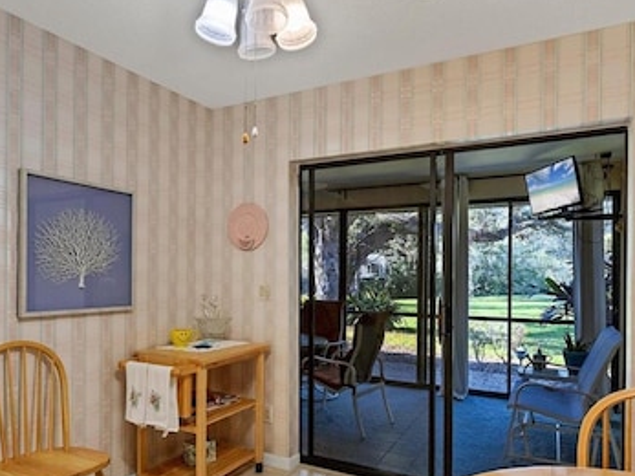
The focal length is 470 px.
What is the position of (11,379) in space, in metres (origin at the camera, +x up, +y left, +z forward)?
(-0.66, 1.42, 2.00)

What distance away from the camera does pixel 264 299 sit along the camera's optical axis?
125 inches

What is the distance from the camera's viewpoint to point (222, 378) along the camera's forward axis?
3191 mm

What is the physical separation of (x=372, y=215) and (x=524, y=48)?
1.26 m

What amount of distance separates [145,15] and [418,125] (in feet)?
5.16

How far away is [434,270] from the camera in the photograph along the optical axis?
118 inches

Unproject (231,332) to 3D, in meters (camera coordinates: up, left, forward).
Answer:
(-0.68, 0.63, 3.26)

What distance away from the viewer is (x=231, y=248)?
131 inches

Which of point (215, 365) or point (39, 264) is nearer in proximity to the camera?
point (39, 264)

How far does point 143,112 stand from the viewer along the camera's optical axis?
290cm

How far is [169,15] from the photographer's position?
2.22 meters

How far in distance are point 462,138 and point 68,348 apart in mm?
2415

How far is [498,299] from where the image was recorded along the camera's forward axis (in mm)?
3269

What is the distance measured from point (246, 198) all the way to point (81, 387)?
1608 millimetres

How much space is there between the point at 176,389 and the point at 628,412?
7.23 ft

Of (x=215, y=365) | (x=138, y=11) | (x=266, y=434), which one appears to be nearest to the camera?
(x=138, y=11)

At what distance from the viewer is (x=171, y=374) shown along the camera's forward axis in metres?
2.41

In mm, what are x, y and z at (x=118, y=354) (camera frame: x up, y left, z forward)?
(-686, 1181, 2618)

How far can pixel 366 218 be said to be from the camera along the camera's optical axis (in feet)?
10.9

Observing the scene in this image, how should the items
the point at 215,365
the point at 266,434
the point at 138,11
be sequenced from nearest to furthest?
the point at 138,11 → the point at 215,365 → the point at 266,434

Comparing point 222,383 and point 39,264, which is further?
point 222,383

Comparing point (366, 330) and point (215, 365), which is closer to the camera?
point (215, 365)

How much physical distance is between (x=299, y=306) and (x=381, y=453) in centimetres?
115
